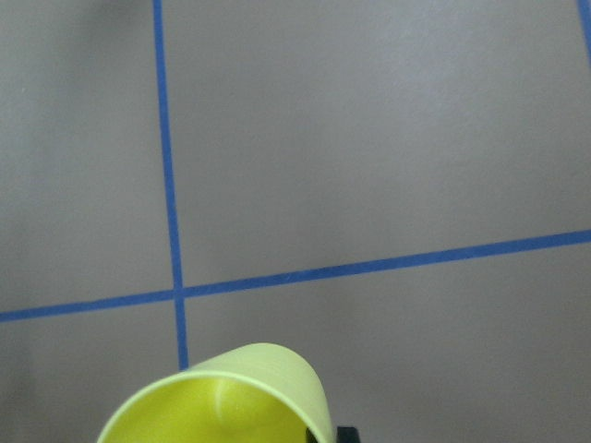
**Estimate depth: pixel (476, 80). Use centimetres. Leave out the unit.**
38.1

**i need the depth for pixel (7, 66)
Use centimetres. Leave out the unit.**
48.9

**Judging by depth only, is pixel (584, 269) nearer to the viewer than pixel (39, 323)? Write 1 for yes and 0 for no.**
1

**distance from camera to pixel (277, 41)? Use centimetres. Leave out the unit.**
42.5

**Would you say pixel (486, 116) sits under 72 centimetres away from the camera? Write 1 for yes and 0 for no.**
1

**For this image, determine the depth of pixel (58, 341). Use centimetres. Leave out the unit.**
43.0

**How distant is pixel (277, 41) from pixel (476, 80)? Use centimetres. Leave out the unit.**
19.3

